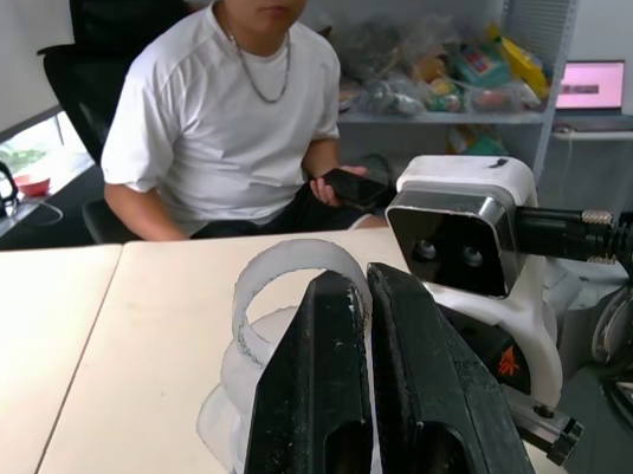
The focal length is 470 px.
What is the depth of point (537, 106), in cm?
150.2
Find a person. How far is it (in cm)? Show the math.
Location: (231, 102)
Edges: (117, 106), (337, 90)
Size in the image = √((337 - 117)² + (106 - 90)²) = 221 px
Physical size ≈ 43.9 cm
Depth = focal length · physical size / size in the image = 470 · 43.9 / 221 = 93.4 cm
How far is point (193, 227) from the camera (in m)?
0.982
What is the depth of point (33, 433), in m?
0.361
